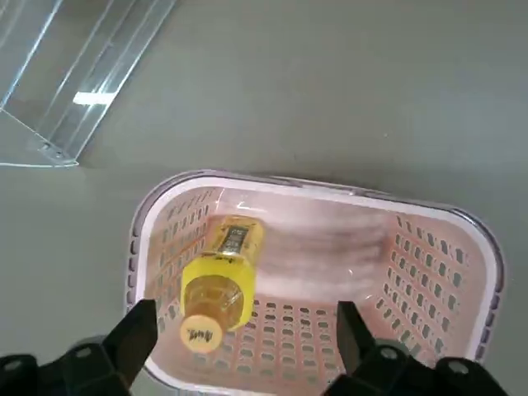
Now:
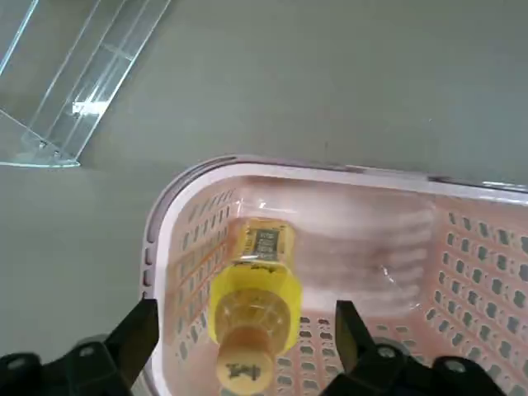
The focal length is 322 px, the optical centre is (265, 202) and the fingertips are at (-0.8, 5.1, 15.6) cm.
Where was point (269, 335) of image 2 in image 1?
[223, 311]
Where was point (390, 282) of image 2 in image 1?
[348, 275]
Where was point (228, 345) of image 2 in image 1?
[190, 316]
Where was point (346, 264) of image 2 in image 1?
[310, 259]
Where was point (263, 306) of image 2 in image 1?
[221, 289]
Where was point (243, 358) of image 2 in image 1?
[200, 325]
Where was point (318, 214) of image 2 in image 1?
[286, 215]
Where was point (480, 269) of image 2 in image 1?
[415, 266]
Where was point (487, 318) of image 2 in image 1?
[417, 306]
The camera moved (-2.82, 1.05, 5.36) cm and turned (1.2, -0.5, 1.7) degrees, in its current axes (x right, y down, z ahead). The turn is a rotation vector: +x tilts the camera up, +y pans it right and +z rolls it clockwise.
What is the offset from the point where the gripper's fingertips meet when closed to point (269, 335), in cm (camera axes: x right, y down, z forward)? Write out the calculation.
Match in image 1: (223, 311)
Lens distortion: small
Corrected for the turn = (223, 311) rotated by (-1.2, 0.5, -1.7) degrees = (229, 320)
Parallax in x = 229 - 269 = -40 px
Pixels from centre = 229 - 265 = -36 px
Depth = (focal length · move right - pixels from centre · move ahead) / parallax = (322 · (-2.82) - (-36) · 5.36) / (-40) = (-908.04 - (-192.96)) / (-40) = -715.08 / (-40) = 17.9 cm
Right of the camera = (x - centre x) · depth / focal length = (269 - 265) · 17.9 / 322 = 0.2 cm
Down from the camera = (y - centre y) · depth / focal length = (335 - 202) · 17.9 / 322 = 7.4 cm
From the fingertips = (right, down, depth) - fingertips = (0.2, 7.4, 17.9) - (-0.8, 5.1, 15.6) = (1.0, 2.3, 2.3) cm
Would the fingertips close on that exact spot? no
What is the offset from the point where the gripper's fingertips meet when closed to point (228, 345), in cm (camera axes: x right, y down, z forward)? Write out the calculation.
Match in image 1: (190, 316)
Lens distortion: small
Corrected for the turn = (190, 316) rotated by (-1.2, 0.5, -1.7) degrees = (196, 326)
Parallax in x = 196 - 228 = -32 px
Pixels from centre = 196 - 265 = -69 px
Depth = (focal length · move right - pixels from centre · move ahead) / parallax = (322 · (-2.82) - (-69) · 5.36) / (-32) = (-908.04 - (-369.84)) / (-32) = -538.2 / (-32) = 16.8 cm
Right of the camera = (x - centre x) · depth / focal length = (228 - 265) · 16.8 / 322 = -1.9 cm
Down from the camera = (y - centre y) · depth / focal length = (345 - 202) · 16.8 / 322 = 7.5 cm
From the fingertips = (right, down, depth) - fingertips = (-1.9, 7.5, 16.8) - (-0.8, 5.1, 15.6) = (-1.1, 2.4, 1.2) cm
Would the fingertips close on that exact spot? no
